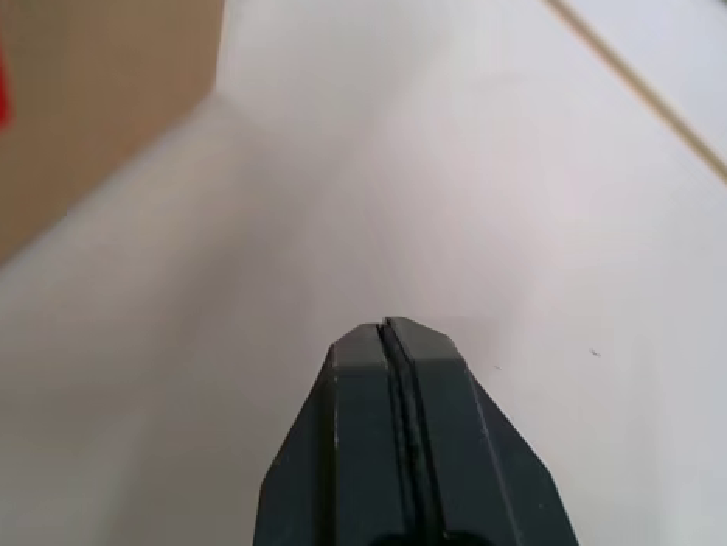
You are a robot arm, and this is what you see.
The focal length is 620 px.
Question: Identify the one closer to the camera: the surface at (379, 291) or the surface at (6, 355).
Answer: the surface at (6, 355)

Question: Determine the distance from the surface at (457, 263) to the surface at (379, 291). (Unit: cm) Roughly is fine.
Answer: 2 centimetres

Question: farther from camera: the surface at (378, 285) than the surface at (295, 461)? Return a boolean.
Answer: true

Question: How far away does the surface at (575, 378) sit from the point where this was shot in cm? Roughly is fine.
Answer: 13 centimetres

